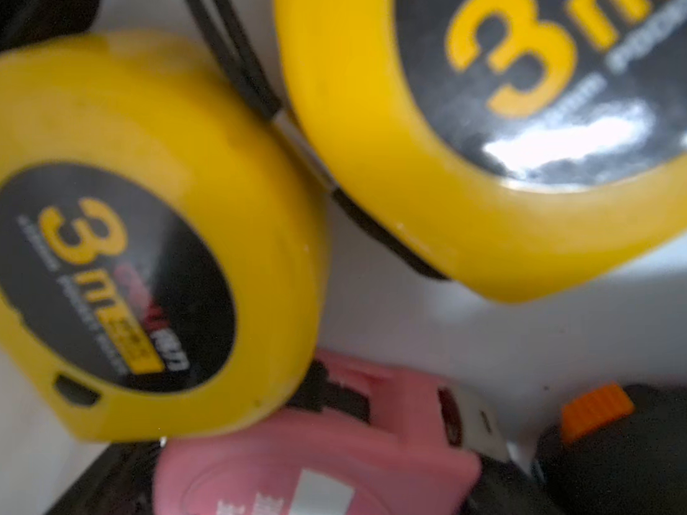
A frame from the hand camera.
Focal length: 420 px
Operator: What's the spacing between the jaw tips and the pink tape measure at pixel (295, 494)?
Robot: 0.024 m.
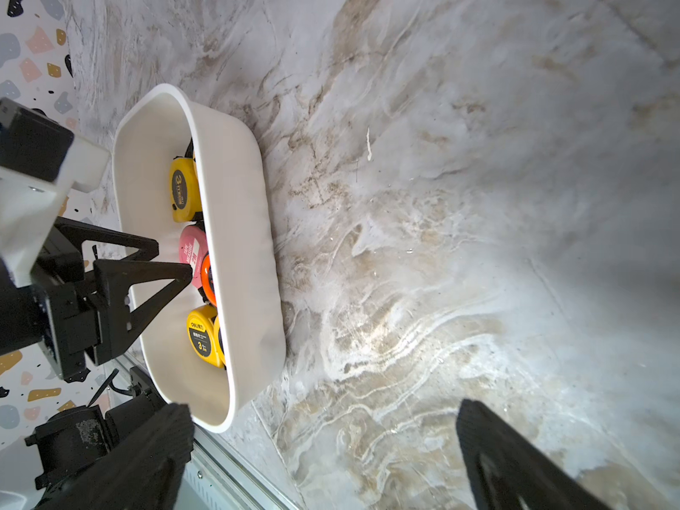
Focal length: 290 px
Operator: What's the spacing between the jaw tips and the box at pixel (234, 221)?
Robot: 0.142 m.
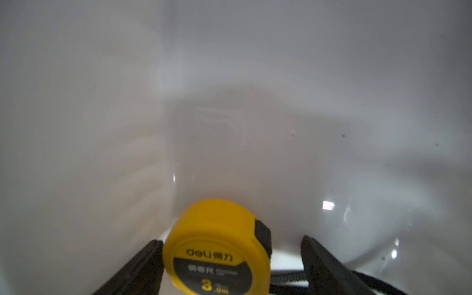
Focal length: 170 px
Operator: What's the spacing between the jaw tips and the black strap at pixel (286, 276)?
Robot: 0.040 m.
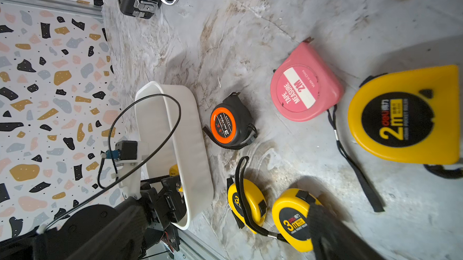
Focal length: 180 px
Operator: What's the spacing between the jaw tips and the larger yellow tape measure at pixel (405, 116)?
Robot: 0.127 m.
